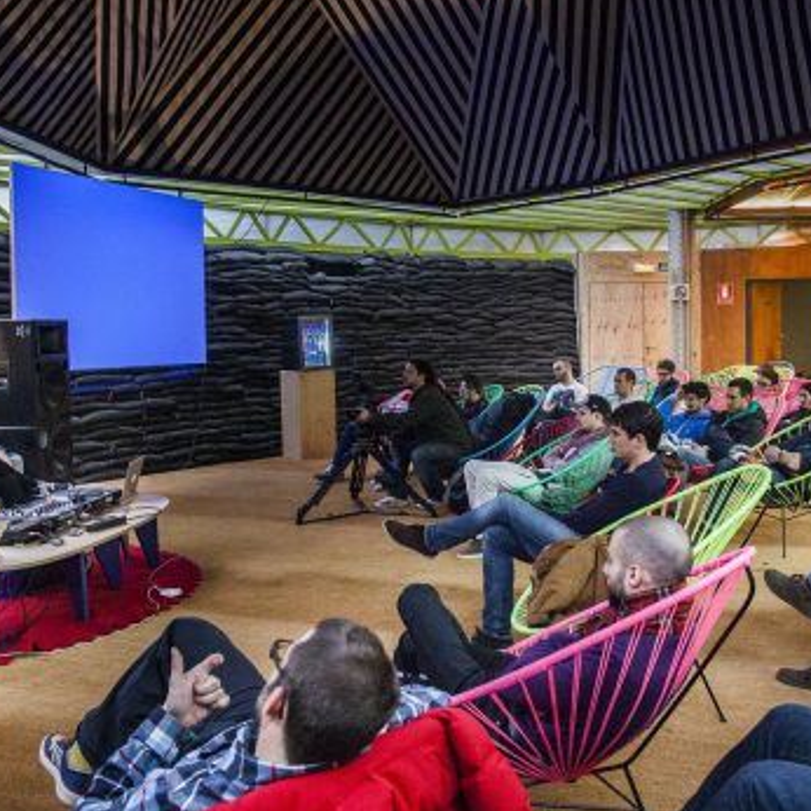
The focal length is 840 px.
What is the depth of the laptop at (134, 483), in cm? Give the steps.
Opposite edges: (138, 455), (127, 504)
Real size ≈ 32.0 cm
Size in the image = √((138 − 127)² + (504 − 455)²) = 50 px
Depth = focal length × real size ÷ size in the image = 840 × 32.0 ÷ 50 = 537.6 cm
